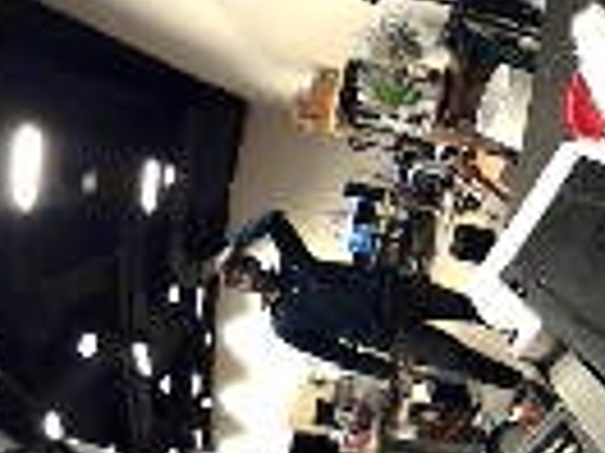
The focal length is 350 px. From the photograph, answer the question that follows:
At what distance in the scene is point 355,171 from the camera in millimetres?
5861

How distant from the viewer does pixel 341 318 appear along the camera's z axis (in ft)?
5.473

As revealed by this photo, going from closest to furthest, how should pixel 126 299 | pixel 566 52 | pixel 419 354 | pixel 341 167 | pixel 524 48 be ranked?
pixel 566 52
pixel 524 48
pixel 419 354
pixel 126 299
pixel 341 167

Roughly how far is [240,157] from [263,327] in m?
3.170

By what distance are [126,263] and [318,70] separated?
10.965ft

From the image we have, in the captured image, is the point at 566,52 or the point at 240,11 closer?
the point at 566,52

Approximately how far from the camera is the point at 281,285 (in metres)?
1.758

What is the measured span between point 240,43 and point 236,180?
420.0 cm

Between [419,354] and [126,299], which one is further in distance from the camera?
[126,299]

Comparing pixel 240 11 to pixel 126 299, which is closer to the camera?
pixel 240 11

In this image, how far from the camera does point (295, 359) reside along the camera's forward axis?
6792mm

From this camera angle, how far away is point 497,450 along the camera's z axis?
4.090ft

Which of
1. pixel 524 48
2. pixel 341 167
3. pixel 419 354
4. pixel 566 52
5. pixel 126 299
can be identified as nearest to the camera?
pixel 566 52

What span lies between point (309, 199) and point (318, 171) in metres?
0.510

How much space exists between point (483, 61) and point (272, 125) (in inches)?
200.45

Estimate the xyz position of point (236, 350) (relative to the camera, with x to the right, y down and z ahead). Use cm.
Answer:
(-138.1, 244.6, 710.0)

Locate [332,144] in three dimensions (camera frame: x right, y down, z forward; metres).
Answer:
(0.467, -1.379, 5.870)

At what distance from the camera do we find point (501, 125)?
3.555ft

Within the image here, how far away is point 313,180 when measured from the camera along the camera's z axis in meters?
6.115

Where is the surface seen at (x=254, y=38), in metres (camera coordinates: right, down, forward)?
(-0.379, -1.238, 2.222)

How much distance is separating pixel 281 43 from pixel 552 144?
2.112 meters

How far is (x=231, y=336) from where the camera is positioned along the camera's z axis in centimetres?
708.4

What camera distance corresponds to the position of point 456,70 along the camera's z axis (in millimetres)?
1321
